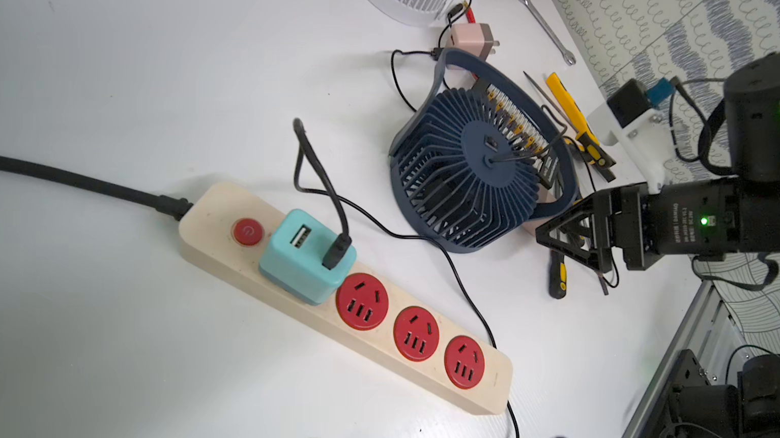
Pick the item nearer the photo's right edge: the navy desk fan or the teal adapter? the navy desk fan
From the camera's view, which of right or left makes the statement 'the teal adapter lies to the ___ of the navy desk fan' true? left
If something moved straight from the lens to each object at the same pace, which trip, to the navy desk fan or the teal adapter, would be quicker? the teal adapter
